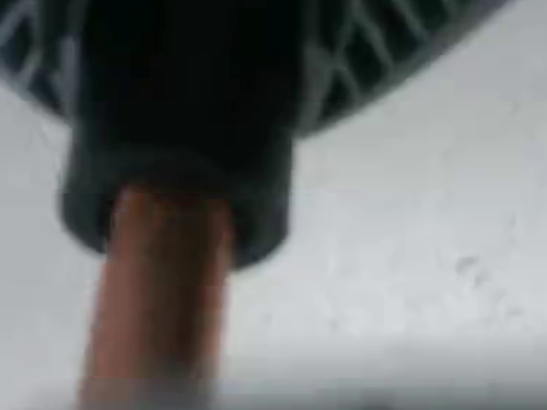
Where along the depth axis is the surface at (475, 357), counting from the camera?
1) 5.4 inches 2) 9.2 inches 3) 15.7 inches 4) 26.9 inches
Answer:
2
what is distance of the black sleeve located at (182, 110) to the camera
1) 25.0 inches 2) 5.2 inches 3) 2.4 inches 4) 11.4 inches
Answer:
3
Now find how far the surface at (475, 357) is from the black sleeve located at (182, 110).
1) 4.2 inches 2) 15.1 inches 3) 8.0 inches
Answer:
3
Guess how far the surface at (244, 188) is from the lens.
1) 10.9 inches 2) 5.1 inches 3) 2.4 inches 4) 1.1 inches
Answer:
3
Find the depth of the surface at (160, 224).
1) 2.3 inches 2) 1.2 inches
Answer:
1
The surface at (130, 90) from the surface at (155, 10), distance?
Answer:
0.3 inches
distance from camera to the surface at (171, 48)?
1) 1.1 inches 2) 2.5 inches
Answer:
2
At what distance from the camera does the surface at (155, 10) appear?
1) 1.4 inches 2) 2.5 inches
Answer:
2
